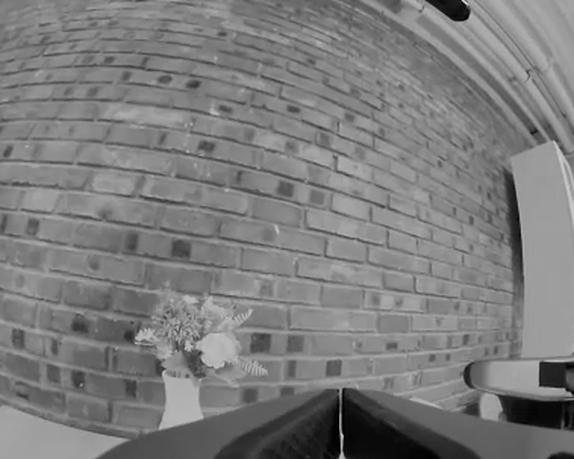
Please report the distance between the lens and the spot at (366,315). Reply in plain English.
Close to 53.4 centimeters.
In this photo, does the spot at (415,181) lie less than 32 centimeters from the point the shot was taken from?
No
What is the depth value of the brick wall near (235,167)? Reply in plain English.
It's 55.5 centimeters away.
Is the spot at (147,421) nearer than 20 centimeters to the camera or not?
No
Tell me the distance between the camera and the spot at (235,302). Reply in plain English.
Roughly 47.3 centimeters.
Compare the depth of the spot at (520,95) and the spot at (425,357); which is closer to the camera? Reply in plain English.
The spot at (425,357), I think.
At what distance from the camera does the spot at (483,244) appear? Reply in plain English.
The camera is 75.1 centimeters from the spot at (483,244).
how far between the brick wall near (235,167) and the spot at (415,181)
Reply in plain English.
About 57.4 centimeters, straight-line.
